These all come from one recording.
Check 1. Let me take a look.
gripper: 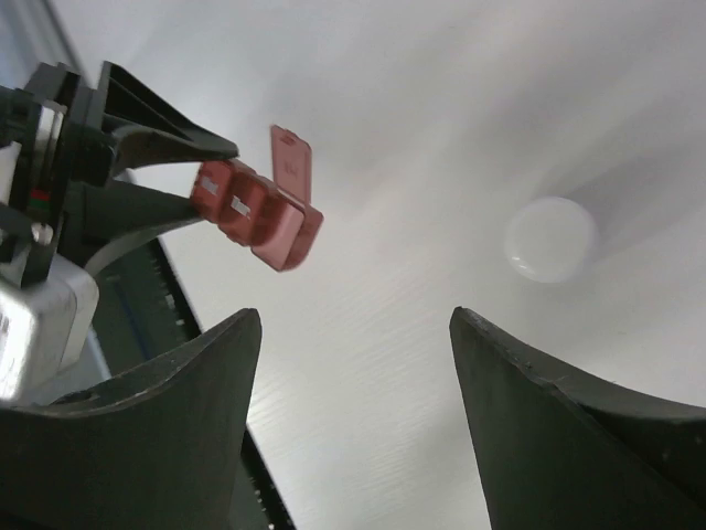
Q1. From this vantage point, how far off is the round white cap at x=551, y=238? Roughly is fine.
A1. about 9 inches

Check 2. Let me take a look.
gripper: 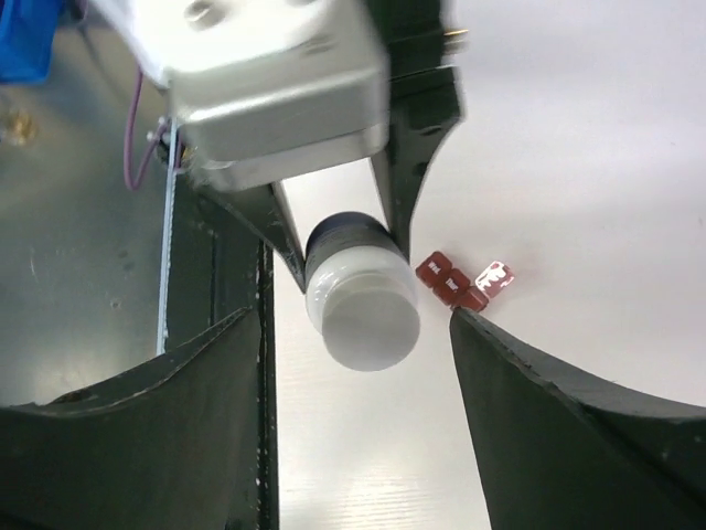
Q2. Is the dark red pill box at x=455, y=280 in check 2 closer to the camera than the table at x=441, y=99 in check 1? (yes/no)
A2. no

